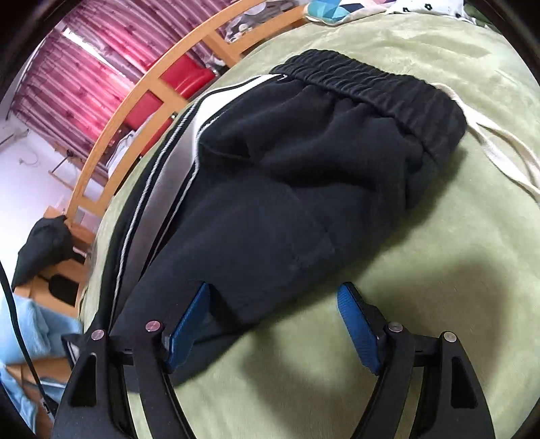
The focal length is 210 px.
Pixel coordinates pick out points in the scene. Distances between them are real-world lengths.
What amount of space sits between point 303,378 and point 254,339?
43 mm

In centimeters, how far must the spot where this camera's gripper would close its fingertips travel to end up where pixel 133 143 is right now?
88.0

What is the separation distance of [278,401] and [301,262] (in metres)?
0.09

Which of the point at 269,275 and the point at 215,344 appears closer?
the point at 269,275

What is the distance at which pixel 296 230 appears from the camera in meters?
0.11

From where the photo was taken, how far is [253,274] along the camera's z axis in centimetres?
11.2

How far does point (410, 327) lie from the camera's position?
7.8 centimetres

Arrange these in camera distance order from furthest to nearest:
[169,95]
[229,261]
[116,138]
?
[116,138], [169,95], [229,261]

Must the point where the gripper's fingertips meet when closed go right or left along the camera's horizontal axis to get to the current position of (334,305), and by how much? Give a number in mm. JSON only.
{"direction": "right", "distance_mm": 33}

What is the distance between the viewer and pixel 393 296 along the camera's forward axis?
0.298 feet

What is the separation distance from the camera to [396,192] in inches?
3.63

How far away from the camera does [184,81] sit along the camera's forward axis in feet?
4.42

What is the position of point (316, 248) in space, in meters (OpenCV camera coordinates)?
(0.021, 0.009, 0.103)

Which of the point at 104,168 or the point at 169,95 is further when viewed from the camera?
the point at 104,168

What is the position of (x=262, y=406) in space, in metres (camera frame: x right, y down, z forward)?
(-0.007, 0.112, 0.097)

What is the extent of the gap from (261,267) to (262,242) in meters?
0.01

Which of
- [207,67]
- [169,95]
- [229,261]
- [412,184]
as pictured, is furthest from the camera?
[207,67]

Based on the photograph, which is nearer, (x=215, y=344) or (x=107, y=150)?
(x=215, y=344)

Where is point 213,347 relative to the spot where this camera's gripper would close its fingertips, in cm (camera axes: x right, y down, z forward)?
(-4.5, 4.8, 0.1)

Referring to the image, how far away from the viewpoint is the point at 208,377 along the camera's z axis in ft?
0.42

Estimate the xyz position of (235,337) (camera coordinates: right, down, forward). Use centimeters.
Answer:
(-2.7, 7.5, 13.1)

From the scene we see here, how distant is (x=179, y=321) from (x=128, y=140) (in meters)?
2.01

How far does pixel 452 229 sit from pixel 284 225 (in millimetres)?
97

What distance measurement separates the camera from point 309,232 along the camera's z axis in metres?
0.10

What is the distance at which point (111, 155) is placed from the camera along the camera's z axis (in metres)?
1.56

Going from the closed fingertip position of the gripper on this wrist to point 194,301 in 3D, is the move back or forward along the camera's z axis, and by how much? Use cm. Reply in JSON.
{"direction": "back", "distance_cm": 4.1}

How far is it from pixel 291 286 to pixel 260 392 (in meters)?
0.08
